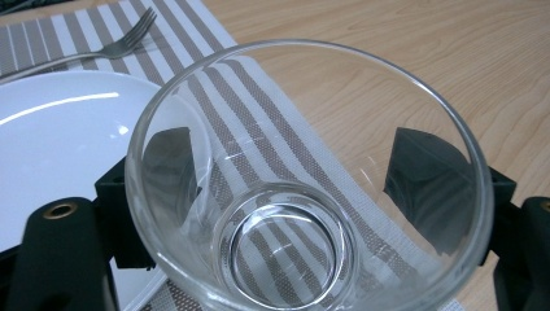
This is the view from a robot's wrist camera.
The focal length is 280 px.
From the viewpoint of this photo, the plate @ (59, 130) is 20.7 cm away.
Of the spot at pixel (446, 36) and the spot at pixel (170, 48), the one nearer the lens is the spot at pixel (170, 48).
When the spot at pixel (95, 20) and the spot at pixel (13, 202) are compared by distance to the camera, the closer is the spot at pixel (13, 202).
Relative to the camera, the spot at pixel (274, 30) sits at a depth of 30.2 cm.
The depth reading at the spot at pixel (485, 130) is 24.2 cm.
